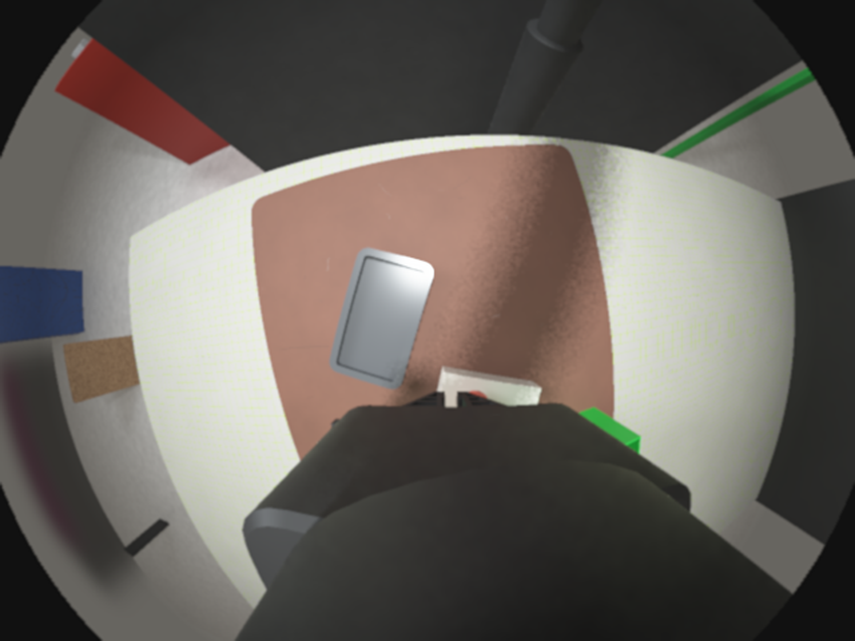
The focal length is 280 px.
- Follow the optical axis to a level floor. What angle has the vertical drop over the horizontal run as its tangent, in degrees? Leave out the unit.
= 87
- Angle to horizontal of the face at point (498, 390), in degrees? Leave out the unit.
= 1
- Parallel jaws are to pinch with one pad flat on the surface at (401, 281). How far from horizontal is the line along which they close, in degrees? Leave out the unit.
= 90
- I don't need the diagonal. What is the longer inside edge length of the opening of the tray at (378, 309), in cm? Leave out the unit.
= 11
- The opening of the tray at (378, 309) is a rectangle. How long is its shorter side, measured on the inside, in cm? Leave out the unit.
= 6
